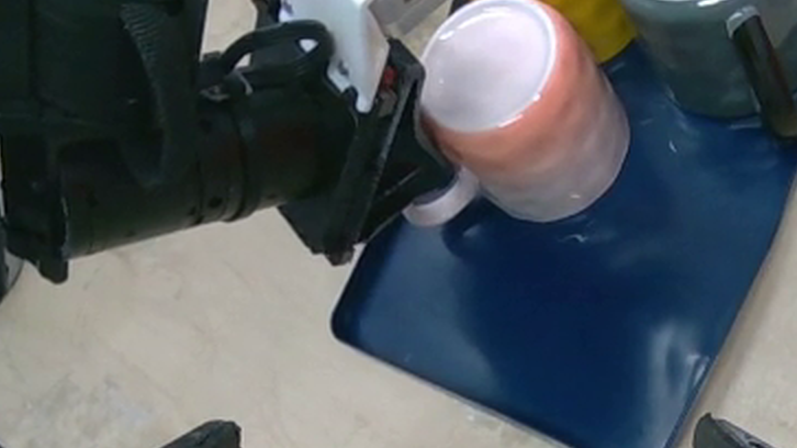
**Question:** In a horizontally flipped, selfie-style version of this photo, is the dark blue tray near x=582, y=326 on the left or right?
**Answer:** Left

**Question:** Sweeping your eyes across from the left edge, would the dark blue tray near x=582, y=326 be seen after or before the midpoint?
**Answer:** After

